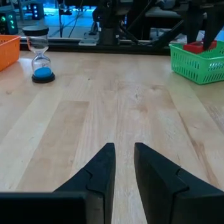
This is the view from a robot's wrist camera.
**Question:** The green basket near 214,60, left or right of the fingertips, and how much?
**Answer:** 19.0 centimetres to the right

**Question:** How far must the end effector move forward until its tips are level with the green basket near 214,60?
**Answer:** Around 28.2 centimetres

